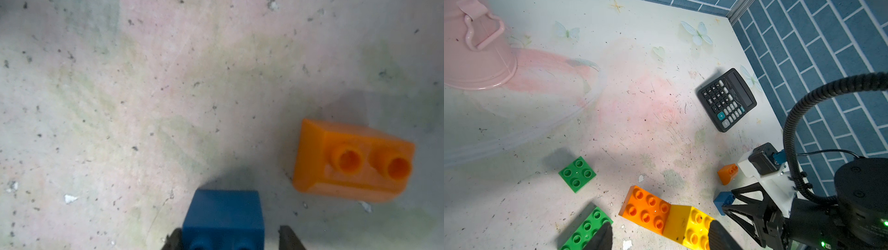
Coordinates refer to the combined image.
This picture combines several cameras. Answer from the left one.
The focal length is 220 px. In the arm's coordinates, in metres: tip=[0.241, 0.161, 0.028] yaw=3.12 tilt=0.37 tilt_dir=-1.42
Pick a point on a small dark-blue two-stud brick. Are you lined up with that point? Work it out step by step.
Small dark-blue two-stud brick: at (224, 223)
Going straight down, the gripper lands at: (228, 237)
Offset right in the picture ≈ -0.001 m
Offset up in the picture ≈ 0.012 m
Picture right, in the arm's axes = (cos(yaw), sin(yaw)) = (cos(3.12), sin(3.12)) = (-1.000, 0.022)
Picture up, in the arm's axes = (-sin(yaw), cos(yaw)) = (-0.022, -1.000)
Move = offset right × picture right + offset up × picture up = -0.001 × (-1.000, 0.022) + 0.012 × (-0.022, -1.000) = (0.001, -0.012) m
New position = tip + move = (0.241, 0.161) + (0.001, -0.012) = (0.242, 0.149) m
Distance to move = √(0.001² + (-0.012)²) = 0.012 m
Lined up (within 0.02 m)? 0.012 < 0.02, so yes
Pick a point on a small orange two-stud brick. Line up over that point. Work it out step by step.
Small orange two-stud brick: at (350, 162)
Going straight down, the gripper lands at: (228, 237)
Offset right in the picture ≈ 0.043 m
Offset up in the picture ≈ 0.036 m
Picture right, in the arm's axes = (cos(yaw), sin(yaw)) = (cos(3.12), sin(3.12)) = (-1.000, 0.022)
Picture up, in the arm's axes = (-sin(yaw), cos(yaw)) = (-0.022, -1.000)
Move = offset right × picture right + offset up × picture up = 0.043 × (-1.000, 0.022) + 0.036 × (-0.022, -1.000) = (-0.044, -0.035) m
New position = tip + move = (0.241, 0.161) + (-0.044, -0.035) = (0.197, 0.126) m
Distance to move = √((-0.044)² + (-0.035)²) = 0.056 m
Lined up to begin with (within 0.02 m)? 0.056 ≥ 0.02, so no
